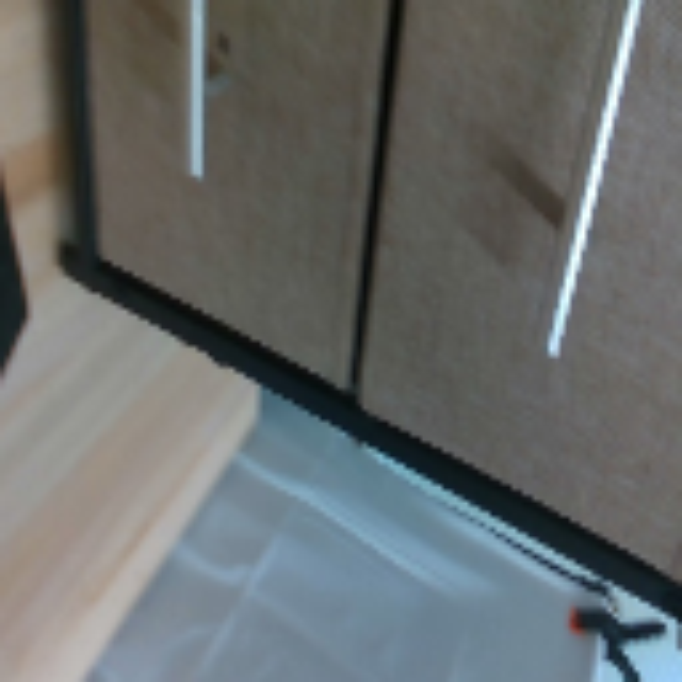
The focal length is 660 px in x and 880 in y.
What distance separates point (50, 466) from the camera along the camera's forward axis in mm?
527

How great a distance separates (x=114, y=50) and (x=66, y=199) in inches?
4.26

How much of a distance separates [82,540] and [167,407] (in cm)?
12.7

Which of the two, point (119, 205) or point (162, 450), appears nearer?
point (119, 205)

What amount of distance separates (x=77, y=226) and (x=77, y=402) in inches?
4.71

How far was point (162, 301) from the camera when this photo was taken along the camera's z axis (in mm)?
480

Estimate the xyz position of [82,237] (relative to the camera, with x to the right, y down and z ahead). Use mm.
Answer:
(-186, -55, 475)

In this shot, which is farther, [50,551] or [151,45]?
[50,551]

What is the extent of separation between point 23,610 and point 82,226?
24.3 centimetres

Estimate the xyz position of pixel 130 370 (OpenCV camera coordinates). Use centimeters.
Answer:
(-19.1, 2.1, 59.5)

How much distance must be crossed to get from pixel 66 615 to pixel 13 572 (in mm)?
89

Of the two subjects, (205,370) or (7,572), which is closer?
(7,572)

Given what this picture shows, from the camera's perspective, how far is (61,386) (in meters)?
0.518

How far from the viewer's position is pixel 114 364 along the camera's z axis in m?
0.573

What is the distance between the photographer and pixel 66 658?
23.78 inches

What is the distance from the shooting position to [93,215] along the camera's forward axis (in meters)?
0.467

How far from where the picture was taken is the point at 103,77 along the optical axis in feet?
1.385

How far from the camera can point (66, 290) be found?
1.642 ft

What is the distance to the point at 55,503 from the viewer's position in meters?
0.542

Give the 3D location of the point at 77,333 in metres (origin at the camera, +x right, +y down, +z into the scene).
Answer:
(-0.208, -0.004, 0.521)

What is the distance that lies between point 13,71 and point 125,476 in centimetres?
30.5
